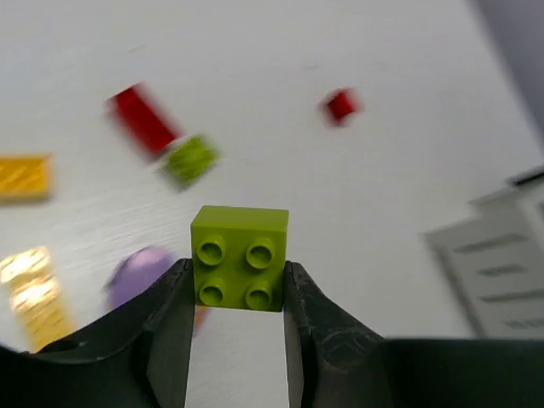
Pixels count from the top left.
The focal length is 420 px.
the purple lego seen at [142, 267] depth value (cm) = 34.0
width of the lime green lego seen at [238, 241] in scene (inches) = 1.2
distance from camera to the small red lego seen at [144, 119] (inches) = 15.1
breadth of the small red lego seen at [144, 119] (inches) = 1.3
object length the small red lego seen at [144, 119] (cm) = 6.3
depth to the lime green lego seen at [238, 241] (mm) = 135
